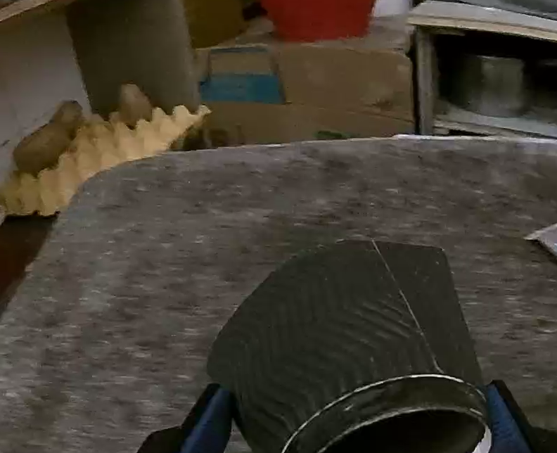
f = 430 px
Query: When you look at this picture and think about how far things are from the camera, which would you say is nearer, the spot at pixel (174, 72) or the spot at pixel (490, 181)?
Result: The spot at pixel (490, 181)
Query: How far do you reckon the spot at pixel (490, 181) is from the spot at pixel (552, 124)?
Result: Approximately 57cm
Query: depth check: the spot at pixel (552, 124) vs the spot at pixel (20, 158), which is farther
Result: The spot at pixel (552, 124)
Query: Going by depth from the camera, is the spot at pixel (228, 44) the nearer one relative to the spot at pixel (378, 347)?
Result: No
